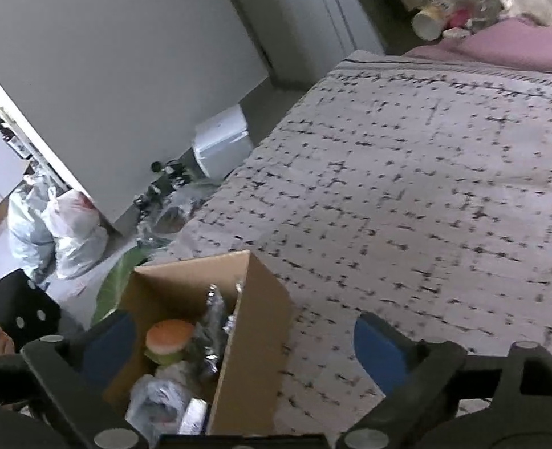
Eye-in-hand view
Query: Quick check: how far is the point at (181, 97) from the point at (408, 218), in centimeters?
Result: 124.7
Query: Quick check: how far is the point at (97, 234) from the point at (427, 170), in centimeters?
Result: 124.5
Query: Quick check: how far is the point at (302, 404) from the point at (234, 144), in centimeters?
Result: 112.7
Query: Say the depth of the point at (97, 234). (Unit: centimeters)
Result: 141.7
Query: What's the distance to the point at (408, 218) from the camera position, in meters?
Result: 0.440
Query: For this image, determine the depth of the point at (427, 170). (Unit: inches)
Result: 18.6
